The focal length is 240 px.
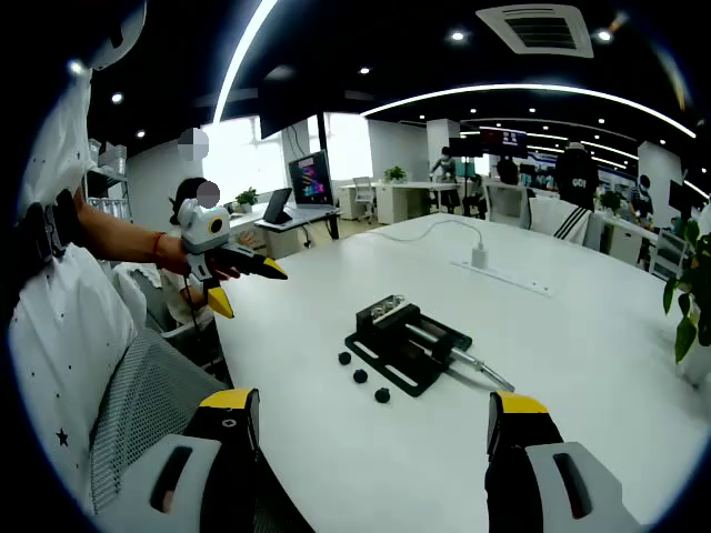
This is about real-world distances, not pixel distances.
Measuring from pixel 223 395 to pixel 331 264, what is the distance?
22.66 inches

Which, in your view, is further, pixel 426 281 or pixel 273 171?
pixel 273 171

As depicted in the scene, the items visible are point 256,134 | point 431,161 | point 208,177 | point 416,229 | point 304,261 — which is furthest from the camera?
point 431,161

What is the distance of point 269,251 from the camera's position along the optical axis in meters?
2.94

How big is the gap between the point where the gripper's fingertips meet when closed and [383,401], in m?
0.15

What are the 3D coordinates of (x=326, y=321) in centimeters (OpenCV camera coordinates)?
(-7.4, 7.2, 42.3)

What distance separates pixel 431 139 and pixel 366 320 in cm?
582.0

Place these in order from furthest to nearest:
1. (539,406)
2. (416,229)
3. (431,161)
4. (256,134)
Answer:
1. (431,161)
2. (256,134)
3. (416,229)
4. (539,406)

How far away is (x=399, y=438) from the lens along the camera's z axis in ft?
0.69

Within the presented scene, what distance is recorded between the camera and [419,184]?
11.904ft

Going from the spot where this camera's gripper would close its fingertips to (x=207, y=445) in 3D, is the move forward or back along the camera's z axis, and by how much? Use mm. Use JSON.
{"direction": "back", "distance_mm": 56}

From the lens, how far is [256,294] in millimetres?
544

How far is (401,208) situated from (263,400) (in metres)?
4.04

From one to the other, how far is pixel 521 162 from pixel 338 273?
5.36 meters

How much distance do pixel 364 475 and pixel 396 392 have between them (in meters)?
0.12

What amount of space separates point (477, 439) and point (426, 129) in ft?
22.83

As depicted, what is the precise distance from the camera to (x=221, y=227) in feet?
1.03

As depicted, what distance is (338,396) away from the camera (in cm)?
27.0

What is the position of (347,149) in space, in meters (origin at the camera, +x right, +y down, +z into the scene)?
(-0.414, -2.828, 4.453)

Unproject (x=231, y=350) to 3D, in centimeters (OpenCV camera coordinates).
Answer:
(-23.9, 12.1, 35.7)

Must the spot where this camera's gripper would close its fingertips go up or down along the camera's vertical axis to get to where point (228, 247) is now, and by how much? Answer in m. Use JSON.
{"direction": "up", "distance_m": 0.119}

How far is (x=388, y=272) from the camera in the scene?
0.59 meters

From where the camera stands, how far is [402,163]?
5.25 m

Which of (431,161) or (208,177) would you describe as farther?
(431,161)

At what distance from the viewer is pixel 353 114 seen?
4.25 metres

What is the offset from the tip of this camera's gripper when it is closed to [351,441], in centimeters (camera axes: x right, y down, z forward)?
(-2.0, 10.9, 8.6)

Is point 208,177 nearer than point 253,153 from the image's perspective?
Yes
